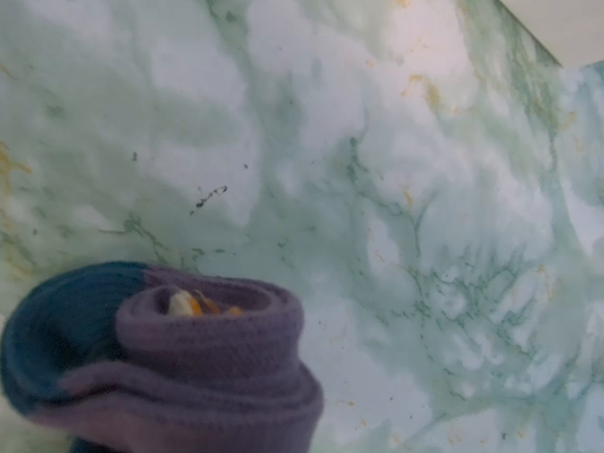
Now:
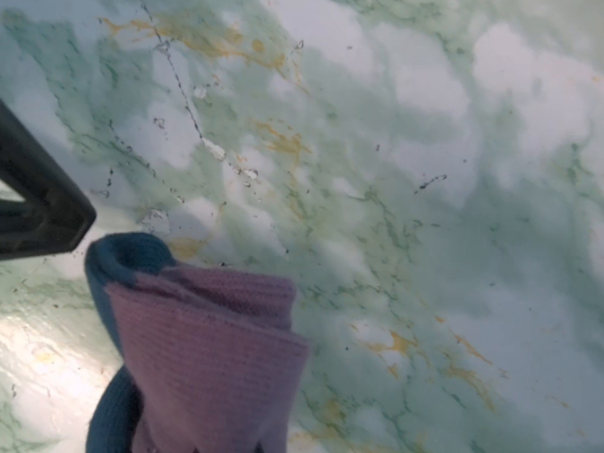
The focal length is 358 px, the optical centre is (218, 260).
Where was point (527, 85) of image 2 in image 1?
[306, 67]
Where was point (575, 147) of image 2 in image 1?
[353, 141]
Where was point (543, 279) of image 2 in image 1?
[329, 289]
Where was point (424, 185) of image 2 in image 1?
[201, 202]
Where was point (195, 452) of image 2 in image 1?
moved
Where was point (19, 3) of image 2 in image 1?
out of view
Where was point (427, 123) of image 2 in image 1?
[196, 119]
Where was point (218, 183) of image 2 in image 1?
out of view
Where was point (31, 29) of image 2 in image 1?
out of view
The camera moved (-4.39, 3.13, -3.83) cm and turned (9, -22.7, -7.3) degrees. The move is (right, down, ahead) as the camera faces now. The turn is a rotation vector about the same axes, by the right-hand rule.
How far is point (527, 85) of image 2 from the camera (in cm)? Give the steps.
Match in image 1: (306, 67)
Lens distortion: small, but non-square pixels can throw off triangulation
Depth ≈ 14.8 cm
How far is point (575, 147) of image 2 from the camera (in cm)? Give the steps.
Match in image 1: (353, 141)
Lens distortion: small, but non-square pixels can throw off triangulation
Depth ≈ 14.8 cm
